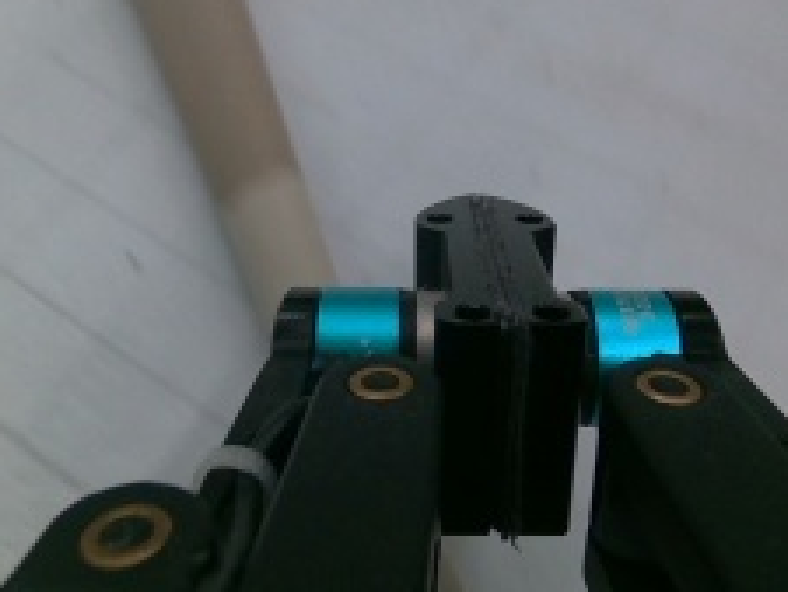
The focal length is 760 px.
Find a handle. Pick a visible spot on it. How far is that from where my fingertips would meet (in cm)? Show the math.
Where the fingertips would meet: at (467, 278), depth ~ 11.4 cm
Handle: at (201, 33), depth ~ 15.4 cm
Forward = object depth - fingertip depth = 15.4 - 11.4 = 4.0 cm
Right of the fingertips ~ -5.0 cm
Down from the fingertips ~ -4.7 cm
Distance = sqrt(forward**2 + right**2 + down**2) = sqrt(4.0**2 + (-5.0)**2 + (-4.7)**2) = 7.9 cm
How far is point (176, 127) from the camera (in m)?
0.149
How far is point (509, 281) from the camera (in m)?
0.083
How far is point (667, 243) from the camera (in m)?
0.141
